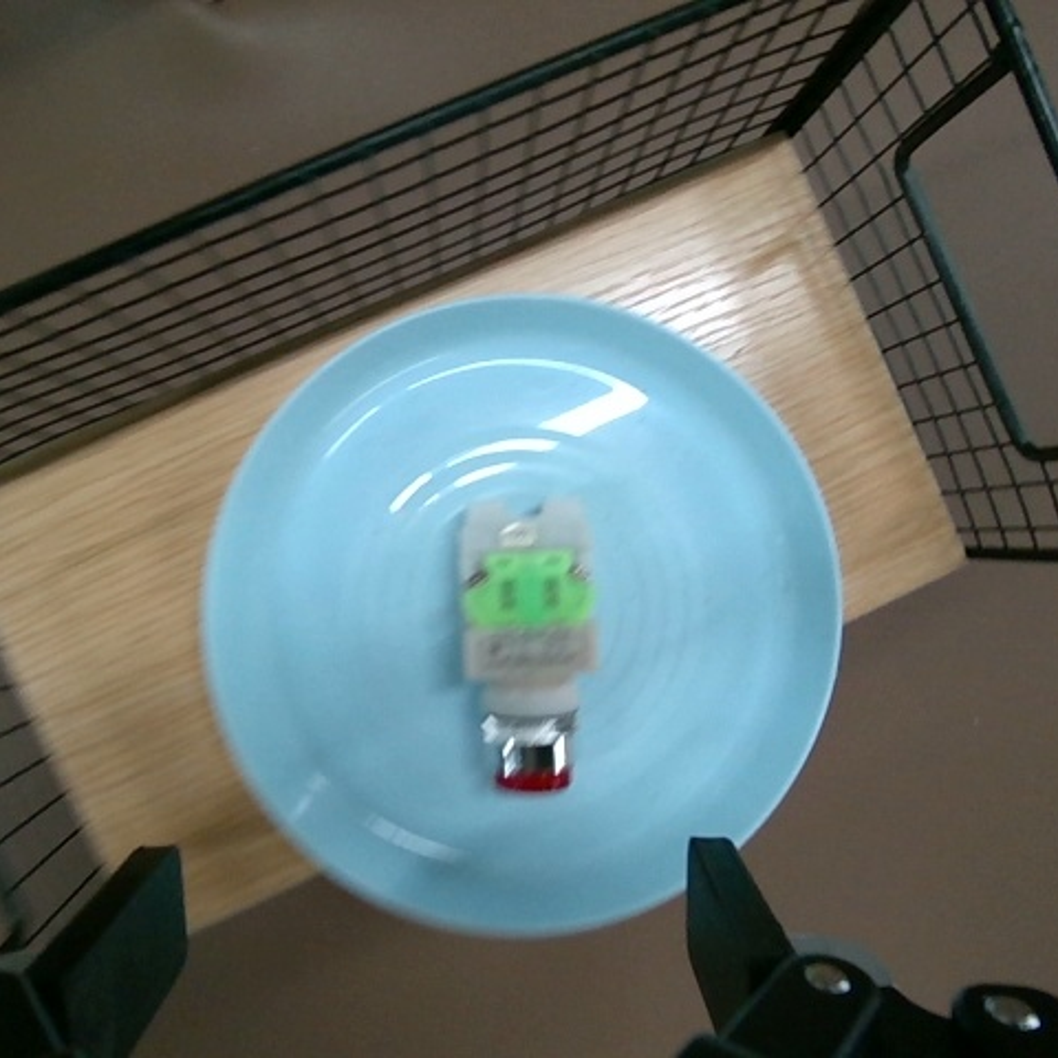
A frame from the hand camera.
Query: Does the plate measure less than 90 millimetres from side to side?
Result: no
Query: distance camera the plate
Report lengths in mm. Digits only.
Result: 260
